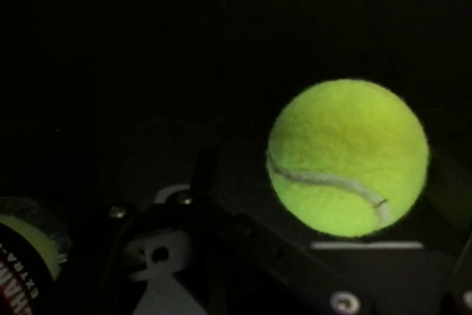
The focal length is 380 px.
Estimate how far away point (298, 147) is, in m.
0.152
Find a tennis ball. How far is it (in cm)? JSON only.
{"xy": [348, 148], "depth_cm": 14.3}
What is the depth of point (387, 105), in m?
0.148
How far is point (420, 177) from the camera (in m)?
0.149
